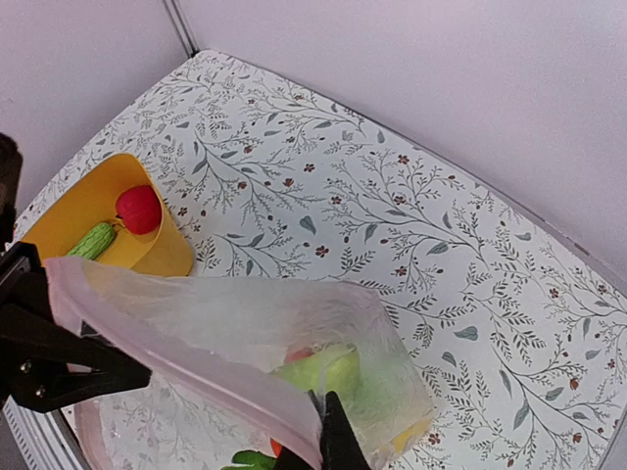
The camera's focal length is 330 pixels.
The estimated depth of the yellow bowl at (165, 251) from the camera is 371 mm.
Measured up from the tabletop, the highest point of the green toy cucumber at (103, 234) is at 41 mm.
